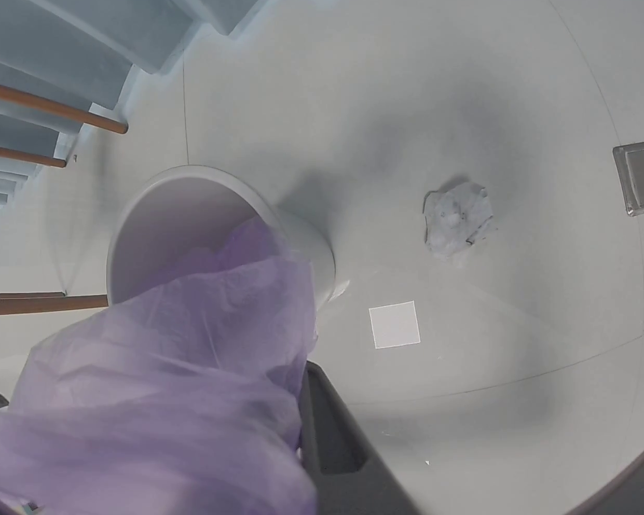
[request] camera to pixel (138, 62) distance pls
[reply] 410 mm
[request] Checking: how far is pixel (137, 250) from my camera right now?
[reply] 260 mm
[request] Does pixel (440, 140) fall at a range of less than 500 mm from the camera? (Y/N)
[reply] Y
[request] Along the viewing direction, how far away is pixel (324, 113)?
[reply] 413 mm
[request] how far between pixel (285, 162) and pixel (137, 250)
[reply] 276 mm
